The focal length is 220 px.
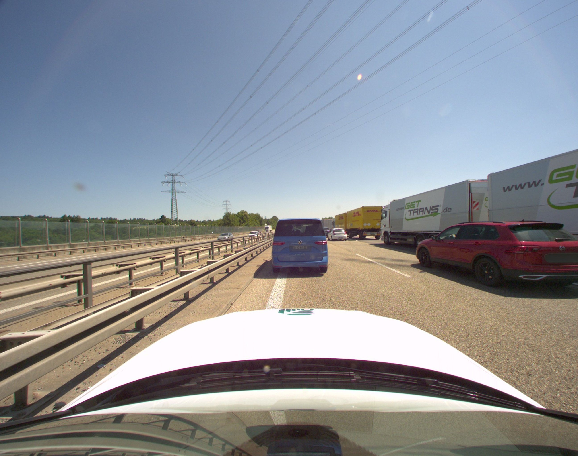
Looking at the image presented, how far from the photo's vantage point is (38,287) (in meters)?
3.65

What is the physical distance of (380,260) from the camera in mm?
9862

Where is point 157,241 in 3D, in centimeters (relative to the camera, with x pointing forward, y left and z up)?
(3512, 2198, -245)

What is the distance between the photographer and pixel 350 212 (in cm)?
3148

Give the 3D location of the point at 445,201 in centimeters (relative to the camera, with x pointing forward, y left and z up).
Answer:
(1160, -816, 133)

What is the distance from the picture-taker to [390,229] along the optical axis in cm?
1804

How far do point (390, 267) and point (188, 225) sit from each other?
48.9 meters

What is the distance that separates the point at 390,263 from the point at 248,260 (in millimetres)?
6115

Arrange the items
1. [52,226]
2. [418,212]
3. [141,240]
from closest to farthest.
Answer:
[418,212], [52,226], [141,240]

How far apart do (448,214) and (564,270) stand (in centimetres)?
734

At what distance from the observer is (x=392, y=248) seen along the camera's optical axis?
15.2 m

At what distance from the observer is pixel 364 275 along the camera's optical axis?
6.83 m

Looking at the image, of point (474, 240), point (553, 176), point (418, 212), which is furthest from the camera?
point (418, 212)

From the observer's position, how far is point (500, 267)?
504cm

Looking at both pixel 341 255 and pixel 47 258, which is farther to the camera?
pixel 47 258

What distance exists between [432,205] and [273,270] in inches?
414

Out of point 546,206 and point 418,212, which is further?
point 418,212

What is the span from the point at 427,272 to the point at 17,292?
942 cm

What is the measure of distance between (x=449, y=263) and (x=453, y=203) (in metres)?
5.59

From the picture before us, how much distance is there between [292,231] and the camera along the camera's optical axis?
776 cm

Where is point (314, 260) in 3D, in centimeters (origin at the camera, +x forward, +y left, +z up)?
(685, -70, -106)

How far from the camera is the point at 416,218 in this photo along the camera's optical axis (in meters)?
14.3

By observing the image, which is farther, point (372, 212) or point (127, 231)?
point (127, 231)
